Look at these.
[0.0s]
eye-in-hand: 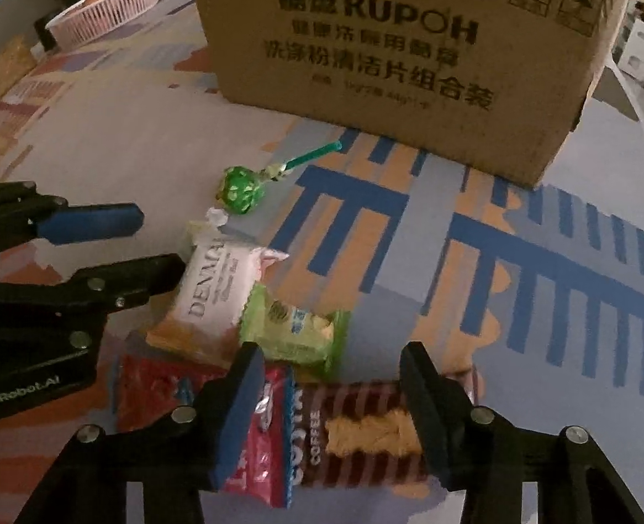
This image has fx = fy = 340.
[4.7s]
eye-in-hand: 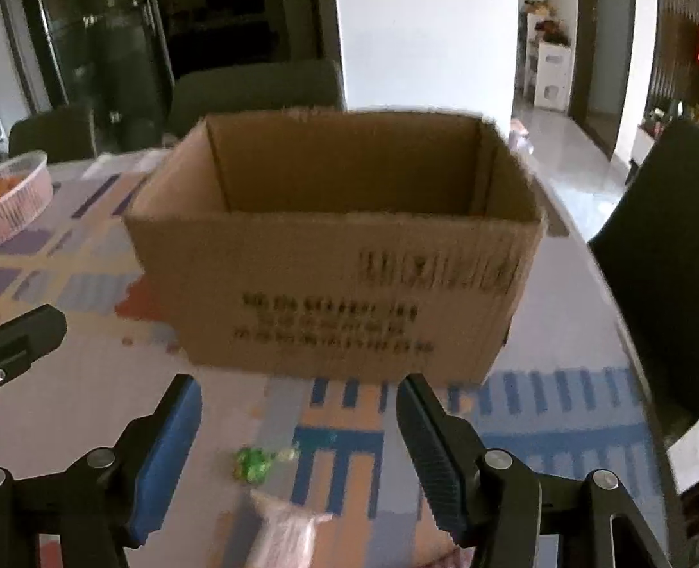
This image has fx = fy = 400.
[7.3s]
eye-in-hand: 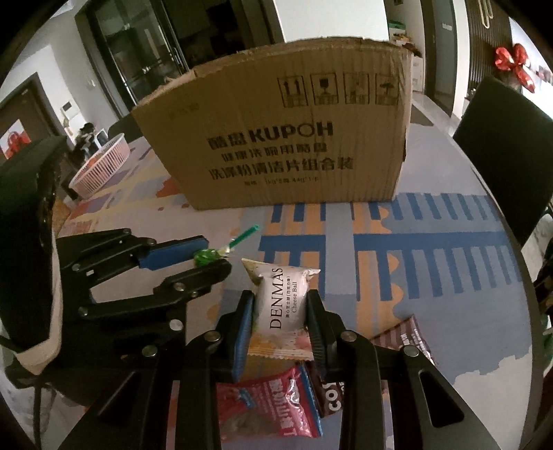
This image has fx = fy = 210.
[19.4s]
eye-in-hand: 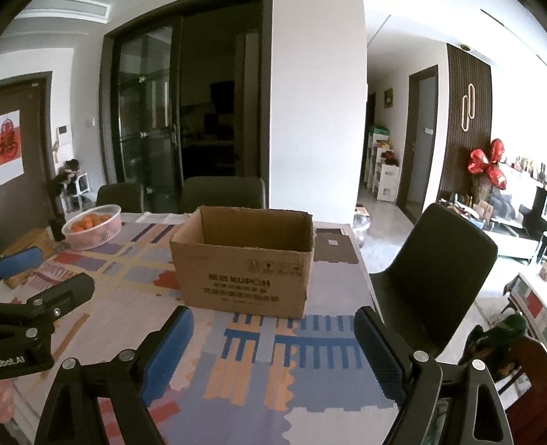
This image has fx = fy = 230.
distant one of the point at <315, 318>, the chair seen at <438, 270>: the chair seen at <438, 270>
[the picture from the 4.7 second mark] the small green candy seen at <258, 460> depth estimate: 8.8 inches
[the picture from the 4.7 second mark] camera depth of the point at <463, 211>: 13.2 inches
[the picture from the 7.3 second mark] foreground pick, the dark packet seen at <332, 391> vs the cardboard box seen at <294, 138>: the dark packet
